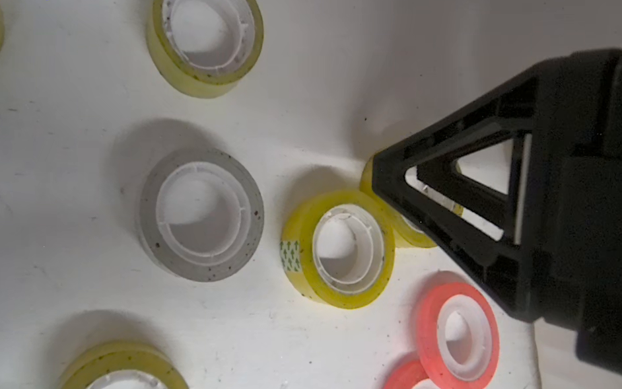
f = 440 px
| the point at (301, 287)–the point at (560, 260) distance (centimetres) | 10.6 |
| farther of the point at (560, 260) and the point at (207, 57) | point at (207, 57) |
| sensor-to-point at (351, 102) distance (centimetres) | 21.6 |
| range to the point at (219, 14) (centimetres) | 18.9 |
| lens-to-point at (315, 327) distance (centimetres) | 19.5 |
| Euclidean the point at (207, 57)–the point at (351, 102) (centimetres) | 6.9 |
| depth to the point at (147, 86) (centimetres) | 17.3 |
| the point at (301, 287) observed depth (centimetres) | 18.7 |
